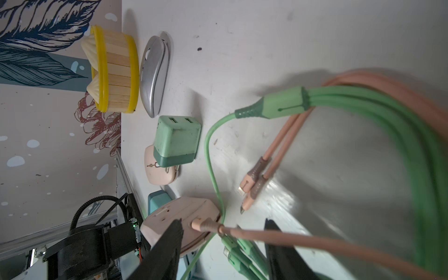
How should the TCP move, along its own three axes, to reach the teal charger @ (178,133), in centimeters? Tell me briefly. 4.5 centimeters to the left, 2.3 centimeters up and 7.6 centimeters forward in the hand's frame.
